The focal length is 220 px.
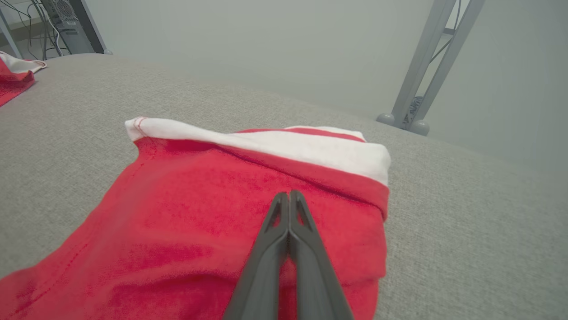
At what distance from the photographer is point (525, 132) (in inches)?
16.20

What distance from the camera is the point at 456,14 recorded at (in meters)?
0.373

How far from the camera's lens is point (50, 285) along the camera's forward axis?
0.318ft

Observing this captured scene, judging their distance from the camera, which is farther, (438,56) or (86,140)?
(438,56)

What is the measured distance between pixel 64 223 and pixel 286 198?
14.9 centimetres

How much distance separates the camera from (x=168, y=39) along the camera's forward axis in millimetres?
657

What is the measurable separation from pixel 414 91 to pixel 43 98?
1.979 feet

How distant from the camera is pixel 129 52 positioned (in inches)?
29.74

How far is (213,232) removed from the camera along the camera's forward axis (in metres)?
0.094

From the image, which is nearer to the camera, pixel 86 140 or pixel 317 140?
pixel 317 140

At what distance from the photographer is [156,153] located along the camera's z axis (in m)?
0.142

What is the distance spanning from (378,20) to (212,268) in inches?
19.42

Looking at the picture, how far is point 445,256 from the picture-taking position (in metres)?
0.127

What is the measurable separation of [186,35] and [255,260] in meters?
0.713

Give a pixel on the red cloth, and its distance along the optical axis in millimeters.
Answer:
(200, 223), 96 millimeters

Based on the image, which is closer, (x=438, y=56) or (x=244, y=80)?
(x=438, y=56)

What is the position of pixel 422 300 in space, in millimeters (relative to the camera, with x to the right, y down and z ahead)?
(72, 73, 107)

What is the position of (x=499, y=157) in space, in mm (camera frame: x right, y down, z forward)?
(460, -7, 458)
